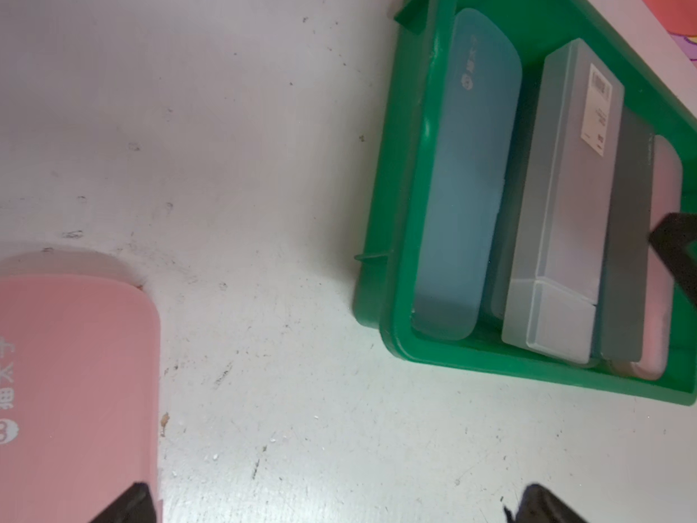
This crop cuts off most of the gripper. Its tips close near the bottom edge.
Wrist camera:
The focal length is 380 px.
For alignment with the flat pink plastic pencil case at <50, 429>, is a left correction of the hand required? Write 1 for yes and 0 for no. 1
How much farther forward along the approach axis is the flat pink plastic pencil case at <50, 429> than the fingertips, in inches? The flat pink plastic pencil case at <50, 429>: 2.0in.
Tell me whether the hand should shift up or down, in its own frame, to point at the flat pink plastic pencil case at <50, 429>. Move the gripper down.
